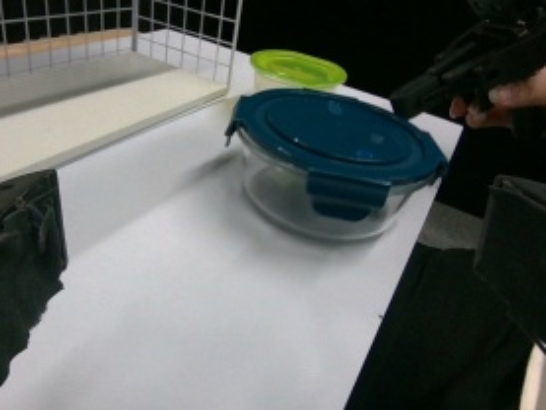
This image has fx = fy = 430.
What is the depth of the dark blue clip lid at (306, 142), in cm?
30.0
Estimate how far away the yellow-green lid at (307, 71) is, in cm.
45.2
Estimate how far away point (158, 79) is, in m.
0.490
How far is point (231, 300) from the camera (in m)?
0.247
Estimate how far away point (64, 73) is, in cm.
46.2
